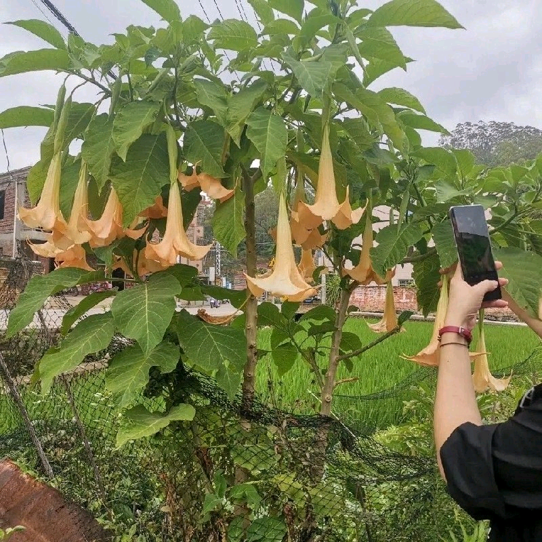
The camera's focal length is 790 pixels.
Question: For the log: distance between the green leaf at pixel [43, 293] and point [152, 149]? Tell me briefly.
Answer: The distance is about 38 cm.

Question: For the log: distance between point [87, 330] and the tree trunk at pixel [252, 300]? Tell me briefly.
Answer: The distance is about 38 cm.

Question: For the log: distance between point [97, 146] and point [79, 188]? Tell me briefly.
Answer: The distance is about 10 cm.

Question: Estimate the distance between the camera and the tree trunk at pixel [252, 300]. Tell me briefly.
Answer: About 179 cm from the camera.

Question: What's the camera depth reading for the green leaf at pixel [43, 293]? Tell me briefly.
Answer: It's about 163 cm away.

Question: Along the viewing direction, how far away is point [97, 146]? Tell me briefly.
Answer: It's 156 cm away.

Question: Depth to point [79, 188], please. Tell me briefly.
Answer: Roughly 161 cm from the viewpoint.

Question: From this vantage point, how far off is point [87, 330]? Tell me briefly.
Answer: About 163 cm.

